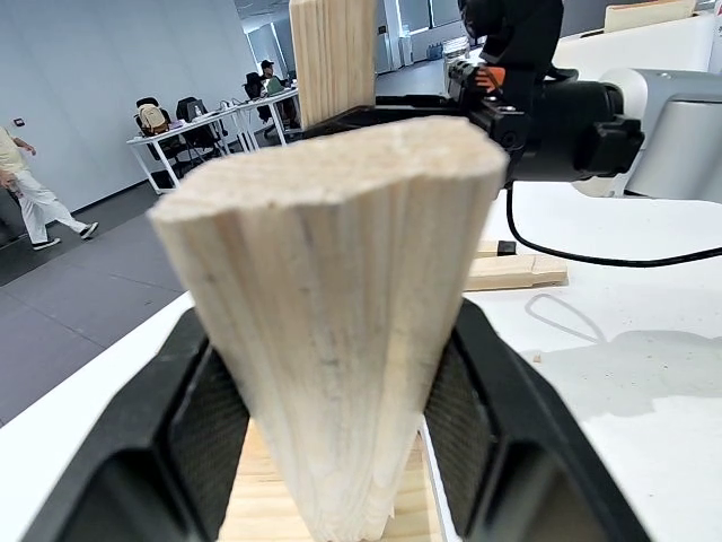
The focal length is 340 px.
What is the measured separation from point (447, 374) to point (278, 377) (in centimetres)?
3.3

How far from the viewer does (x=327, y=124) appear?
163 millimetres

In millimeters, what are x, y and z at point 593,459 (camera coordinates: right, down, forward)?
(37, 27, 53)

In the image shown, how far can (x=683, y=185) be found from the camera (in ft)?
0.571

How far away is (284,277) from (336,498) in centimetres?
8.9

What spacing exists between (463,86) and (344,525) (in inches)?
7.80

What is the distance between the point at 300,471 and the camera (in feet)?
0.313

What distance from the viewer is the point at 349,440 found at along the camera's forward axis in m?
0.084

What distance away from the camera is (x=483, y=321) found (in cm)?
6.7

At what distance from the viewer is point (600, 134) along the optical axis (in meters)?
0.161

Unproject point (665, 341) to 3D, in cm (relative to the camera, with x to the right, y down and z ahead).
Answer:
(23.5, 4.3, 25.9)

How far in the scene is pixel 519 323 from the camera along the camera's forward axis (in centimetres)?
31.2

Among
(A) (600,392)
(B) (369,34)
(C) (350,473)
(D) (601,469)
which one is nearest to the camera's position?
(D) (601,469)

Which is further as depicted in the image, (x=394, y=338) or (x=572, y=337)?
(x=572, y=337)

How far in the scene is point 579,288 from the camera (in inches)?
13.00

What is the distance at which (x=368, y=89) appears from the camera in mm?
161

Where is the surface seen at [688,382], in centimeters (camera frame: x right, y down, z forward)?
(22.4, 6.5, 22.9)

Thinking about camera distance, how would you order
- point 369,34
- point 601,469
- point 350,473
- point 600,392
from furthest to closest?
point 600,392
point 369,34
point 350,473
point 601,469

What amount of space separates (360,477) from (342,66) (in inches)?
6.40

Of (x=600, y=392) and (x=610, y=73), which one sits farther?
(x=600, y=392)

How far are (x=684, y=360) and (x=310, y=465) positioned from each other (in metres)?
0.287

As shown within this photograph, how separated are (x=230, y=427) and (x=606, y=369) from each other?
0.280m
